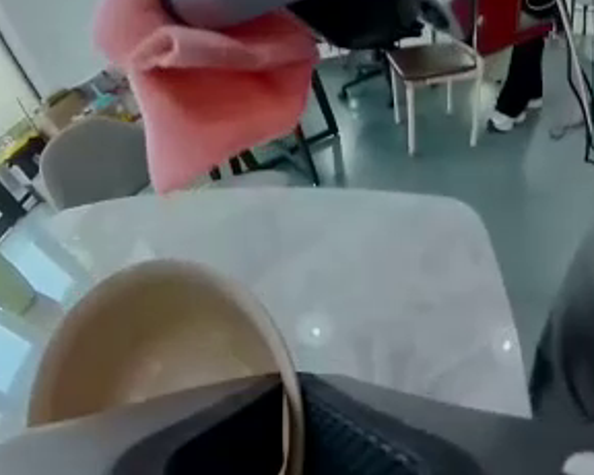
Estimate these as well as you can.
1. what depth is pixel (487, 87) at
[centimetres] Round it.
That's 179 centimetres.
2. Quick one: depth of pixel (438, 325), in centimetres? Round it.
The depth is 20 centimetres.
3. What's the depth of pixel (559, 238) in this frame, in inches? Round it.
40 inches from the camera.
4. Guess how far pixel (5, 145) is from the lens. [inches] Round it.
I'd estimate 82 inches.
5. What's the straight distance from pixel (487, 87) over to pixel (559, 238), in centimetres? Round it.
Somewhere around 130 centimetres.
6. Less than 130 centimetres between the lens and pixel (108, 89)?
No.
